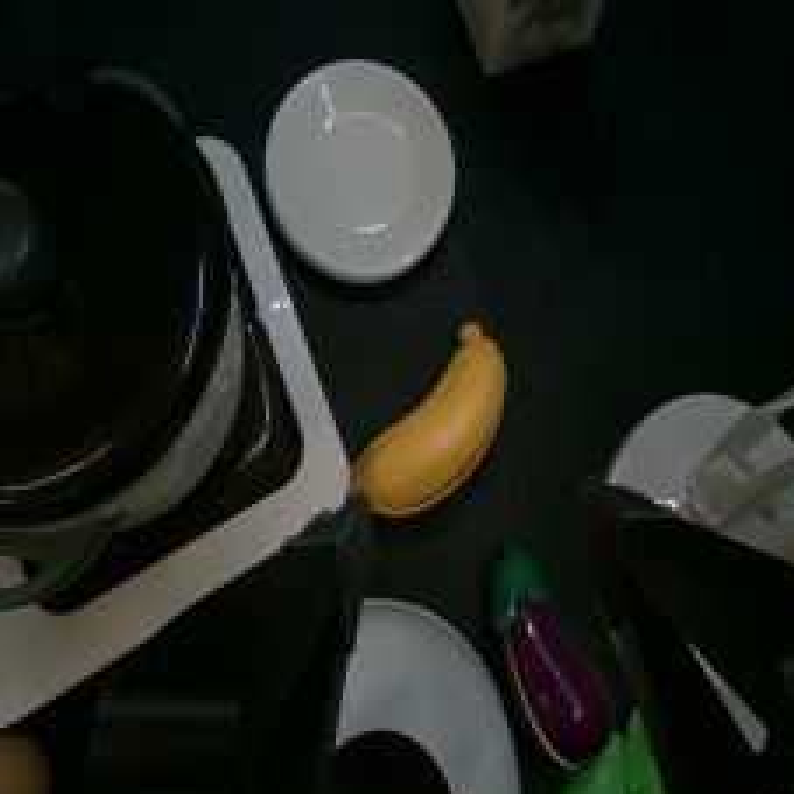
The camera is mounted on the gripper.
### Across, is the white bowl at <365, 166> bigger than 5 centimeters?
yes

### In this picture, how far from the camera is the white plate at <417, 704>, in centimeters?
Around 24.5 centimeters.

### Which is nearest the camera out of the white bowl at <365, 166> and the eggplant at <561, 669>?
The eggplant is closer.

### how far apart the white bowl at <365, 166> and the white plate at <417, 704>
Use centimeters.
Looks like 21.2 centimeters.

